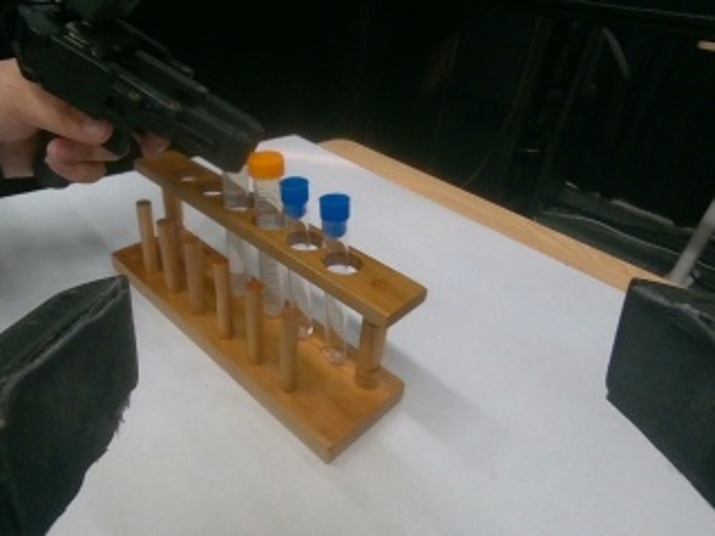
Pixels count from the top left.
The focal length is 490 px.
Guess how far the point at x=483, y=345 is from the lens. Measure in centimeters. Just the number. 35.7
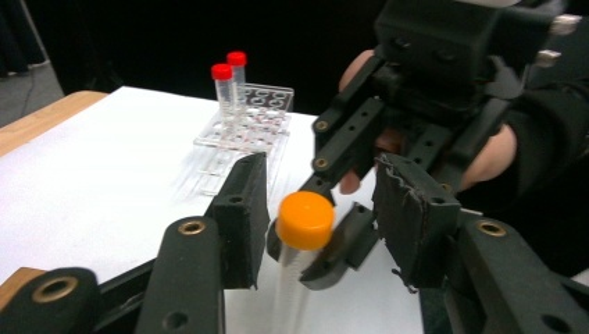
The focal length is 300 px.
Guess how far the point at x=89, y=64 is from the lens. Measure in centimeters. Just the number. 127.3
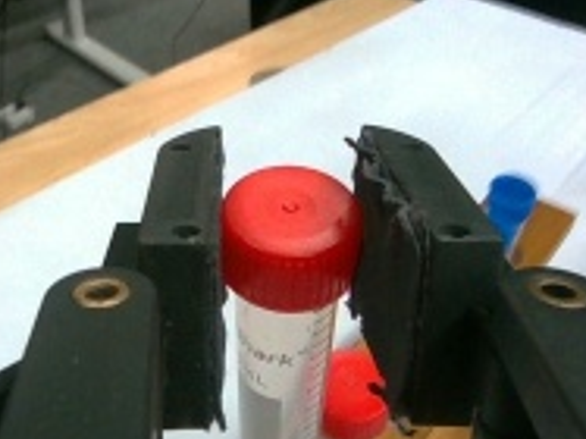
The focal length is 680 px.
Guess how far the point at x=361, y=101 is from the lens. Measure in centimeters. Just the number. 53.8
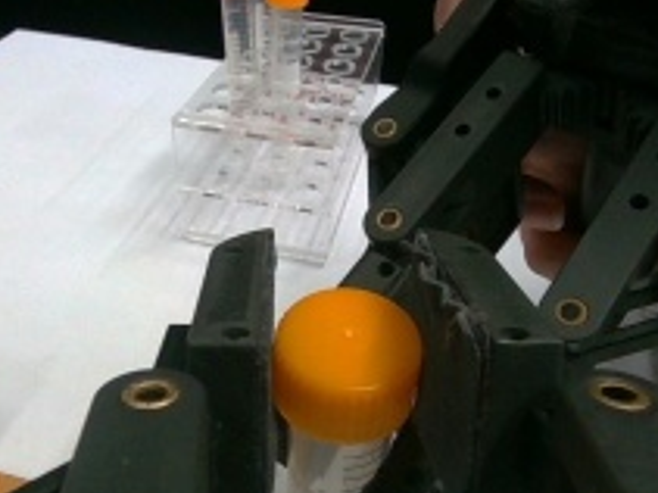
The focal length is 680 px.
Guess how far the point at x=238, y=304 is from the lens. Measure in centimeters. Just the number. 8.4
